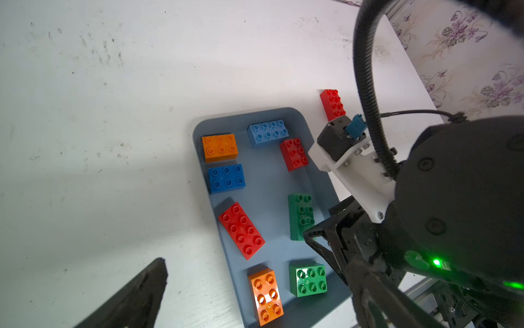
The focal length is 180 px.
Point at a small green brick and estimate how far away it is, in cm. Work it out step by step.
Location: (308, 283)
Endpoints: (290, 281), (325, 277)
Apparent size = √((325 - 290)² + (281 - 277)²) = 35 px
Actual size ≈ 5.1 cm
Distance from the camera = focal length · actual size / apparent size = 180 · 5.1 / 35 = 26.2 cm
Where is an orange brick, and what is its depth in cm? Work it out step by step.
Location: (262, 280)
Endpoints: (253, 299), (279, 293)
Apparent size = √((279 - 253)² + (299 - 293)²) = 27 px
Actual size ≈ 3.3 cm
Distance from the camera = focal length · actual size / apparent size = 180 · 3.3 / 27 = 22.0 cm
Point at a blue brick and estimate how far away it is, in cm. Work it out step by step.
Location: (226, 176)
Endpoints: (209, 181), (243, 175)
Apparent size = √((243 - 209)² + (181 - 175)²) = 35 px
Actual size ≈ 4.8 cm
Distance from the camera = focal length · actual size / apparent size = 180 · 4.8 / 35 = 24.7 cm
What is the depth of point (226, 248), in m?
0.247
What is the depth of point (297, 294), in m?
0.242
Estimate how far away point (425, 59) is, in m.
0.638
